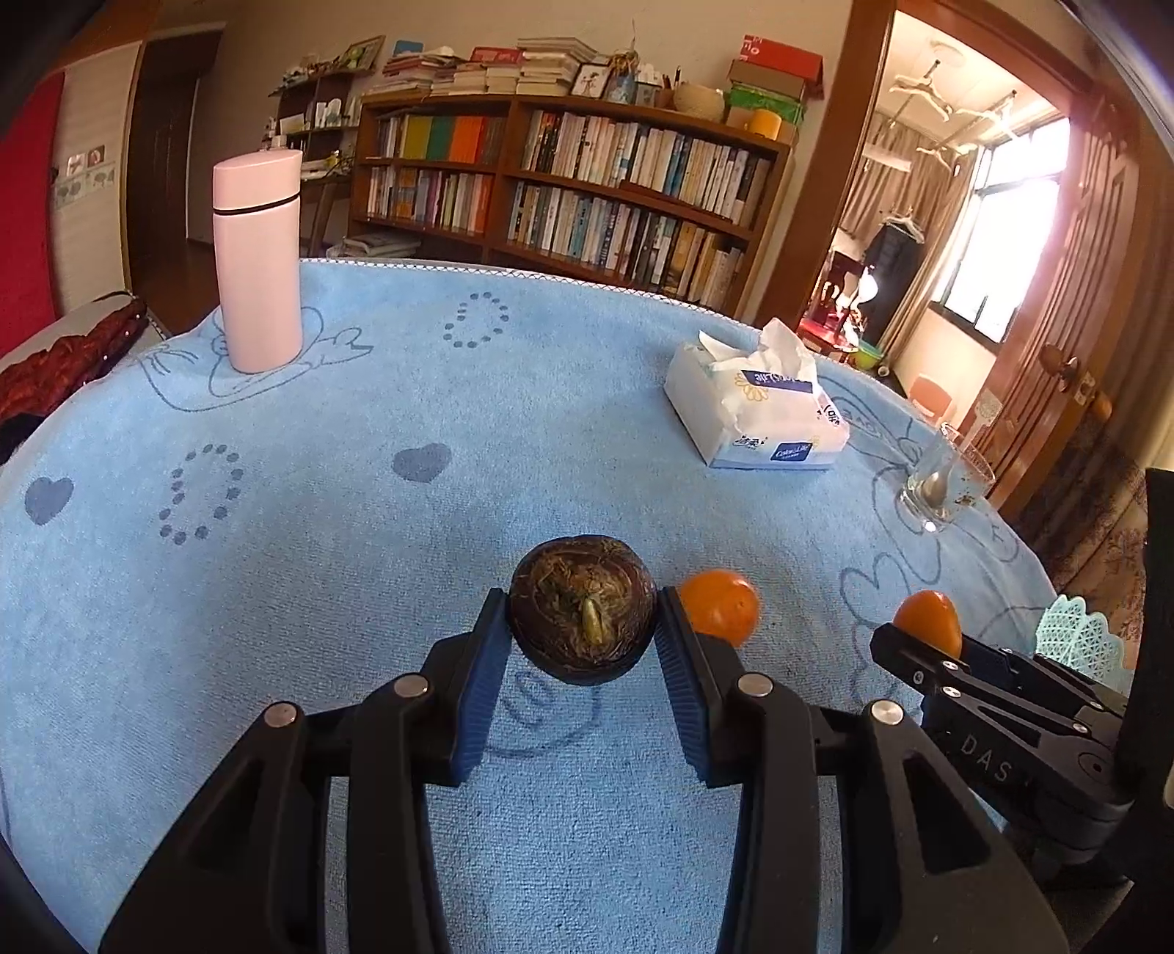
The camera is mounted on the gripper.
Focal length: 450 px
Input: If a cover slid in from the right edge of the image, would the pink flask be hidden after or before the dark wrinkled fruit near (580, 594)?
Output: After.
Input: Does a push to the left in the image carry the tissue pack toward or away from the pink flask?
Output: Toward.
Input: Once the picture is rotated 180 degrees, which would have the smaller top-origin y pixel value, the tissue pack or the dark wrinkled fruit near (580, 594)?
Output: The dark wrinkled fruit.
Input: If a gripper is opened to exactly fit the dark wrinkled fruit near (580, 594) and then used on the tissue pack, would the opening be too narrow or too wide?
Output: Too narrow.
Input: Would a sticker reading 'bigger of the pair' be misplaced if it went on the tissue pack rather than the dark wrinkled fruit near (580, 594)?
Output: No.
Input: Suppose a depth sensor read the dark wrinkled fruit near (580, 594) as exactly as far away as the tissue pack, and the reading for the tissue pack was accurate. Was the reading for the dark wrinkled fruit near (580, 594) too high or too low?
Output: Too high.
